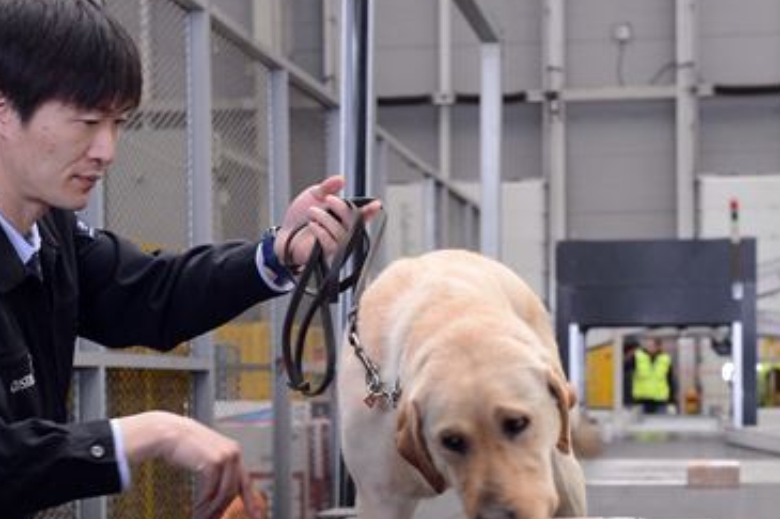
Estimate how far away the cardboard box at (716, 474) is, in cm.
645.7
